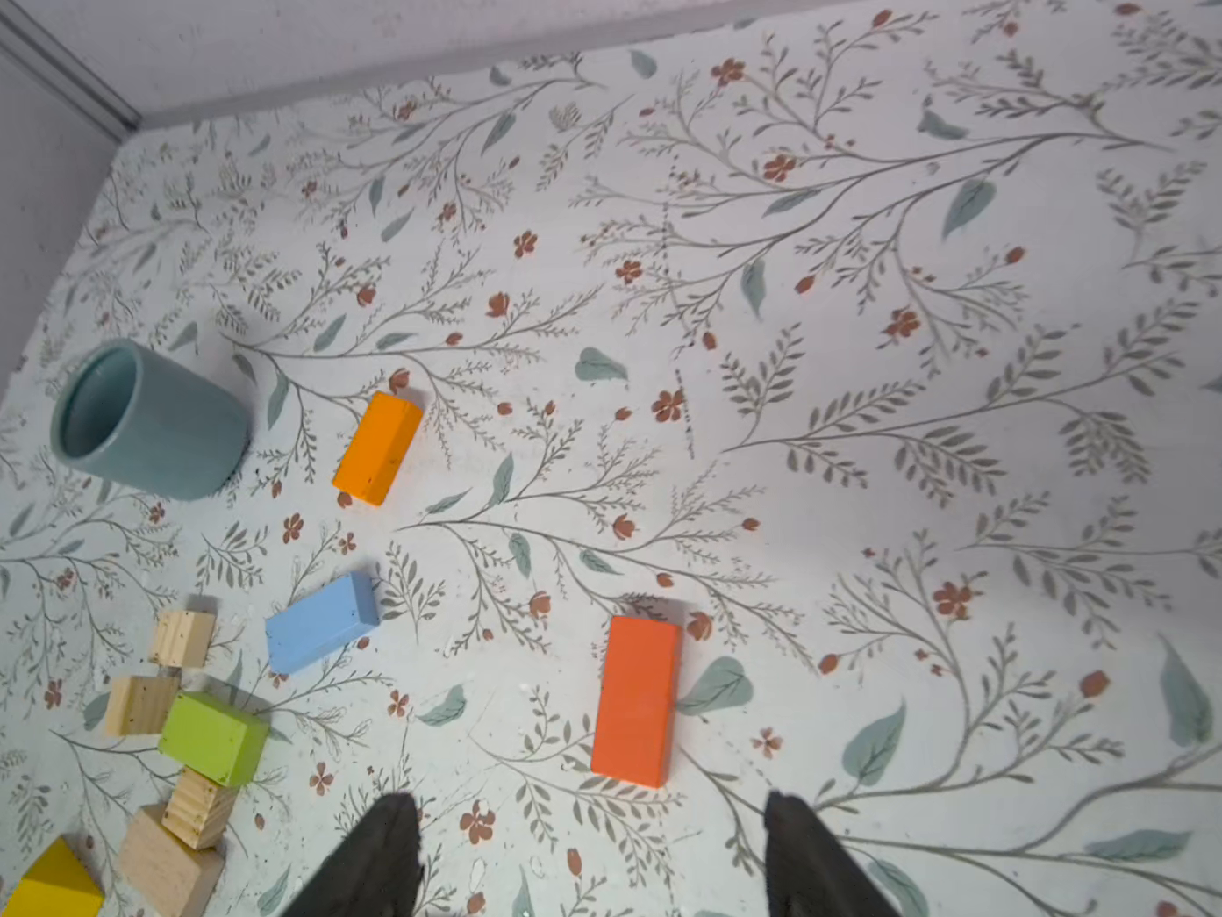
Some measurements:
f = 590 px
<question>Determine the physical width of the red-orange block seen at (x=634, y=699).</question>
<answer>31 mm</answer>
<question>The green block seen at (x=213, y=739) to the red-orange block seen at (x=634, y=699), how far?</question>
<answer>235 mm</answer>
